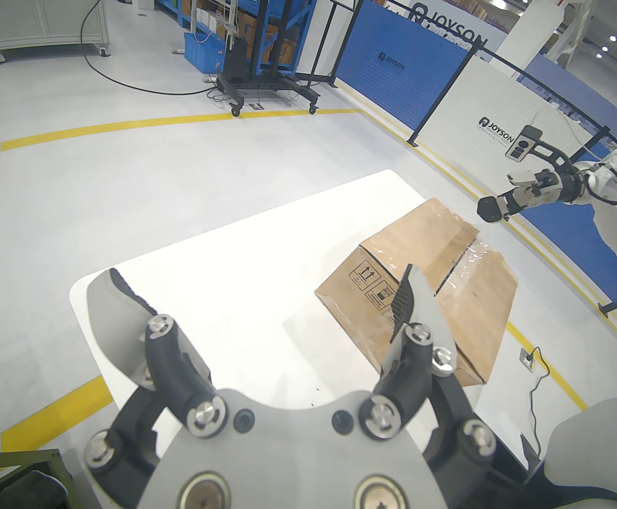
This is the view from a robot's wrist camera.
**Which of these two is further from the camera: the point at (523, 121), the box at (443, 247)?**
The point at (523, 121)

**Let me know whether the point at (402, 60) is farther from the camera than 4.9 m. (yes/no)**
No

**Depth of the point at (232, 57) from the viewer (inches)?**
72.4 in

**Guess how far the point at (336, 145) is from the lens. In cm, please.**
221.0 cm

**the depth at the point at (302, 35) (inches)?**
96.3 in

